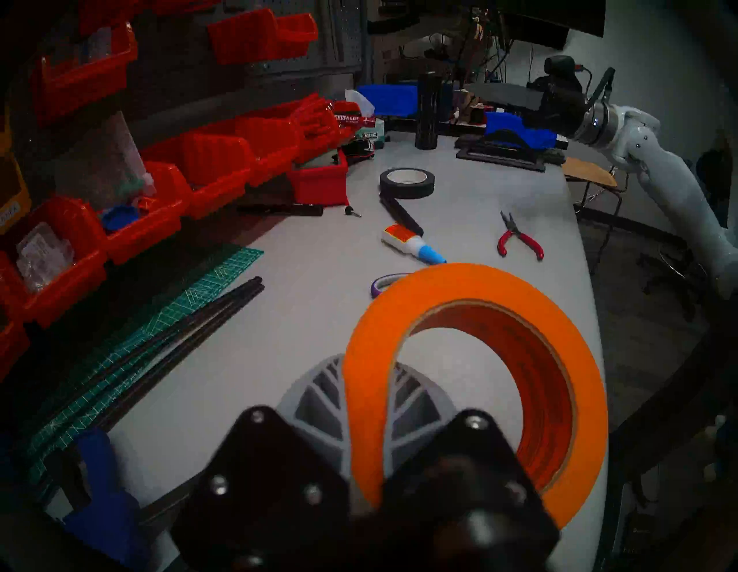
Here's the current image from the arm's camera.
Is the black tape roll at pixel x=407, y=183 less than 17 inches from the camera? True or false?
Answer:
False.
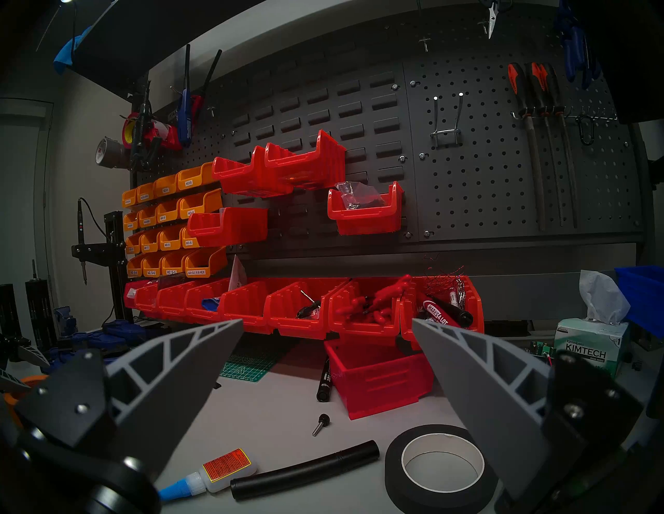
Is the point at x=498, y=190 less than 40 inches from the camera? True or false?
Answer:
True.
